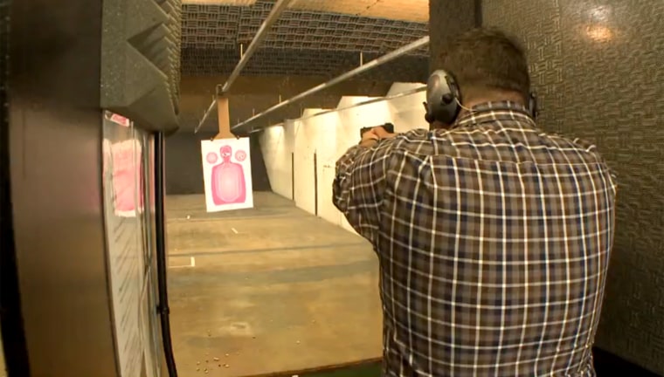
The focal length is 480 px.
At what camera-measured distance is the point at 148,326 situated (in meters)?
1.17

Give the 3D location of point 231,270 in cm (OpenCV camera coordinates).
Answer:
(-114, 94, 551)

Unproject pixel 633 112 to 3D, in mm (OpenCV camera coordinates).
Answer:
(637, -161, 1021)

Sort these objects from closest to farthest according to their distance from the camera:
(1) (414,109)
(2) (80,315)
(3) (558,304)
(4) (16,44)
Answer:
(4) (16,44), (2) (80,315), (3) (558,304), (1) (414,109)

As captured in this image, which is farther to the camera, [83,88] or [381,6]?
[381,6]

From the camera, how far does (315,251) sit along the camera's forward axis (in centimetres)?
651

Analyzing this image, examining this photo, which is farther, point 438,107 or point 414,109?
point 414,109

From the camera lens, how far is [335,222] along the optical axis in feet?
28.6

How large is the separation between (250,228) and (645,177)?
25.6 ft

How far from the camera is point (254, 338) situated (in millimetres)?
3535

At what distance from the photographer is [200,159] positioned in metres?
15.1

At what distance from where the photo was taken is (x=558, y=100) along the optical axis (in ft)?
4.04

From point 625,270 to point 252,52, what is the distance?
308 cm

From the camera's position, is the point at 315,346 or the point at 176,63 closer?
the point at 176,63

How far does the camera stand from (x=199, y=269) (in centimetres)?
558

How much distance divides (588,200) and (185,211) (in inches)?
423

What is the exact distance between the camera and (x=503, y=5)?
54.6 inches

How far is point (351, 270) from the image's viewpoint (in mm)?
5578

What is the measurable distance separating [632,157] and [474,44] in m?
0.45

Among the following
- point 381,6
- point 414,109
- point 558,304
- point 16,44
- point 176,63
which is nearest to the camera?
point 16,44

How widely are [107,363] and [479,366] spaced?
0.59m

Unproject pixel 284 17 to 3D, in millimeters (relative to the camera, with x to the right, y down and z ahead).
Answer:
(-318, -1140, 3227)

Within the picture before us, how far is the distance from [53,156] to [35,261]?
0.08 m
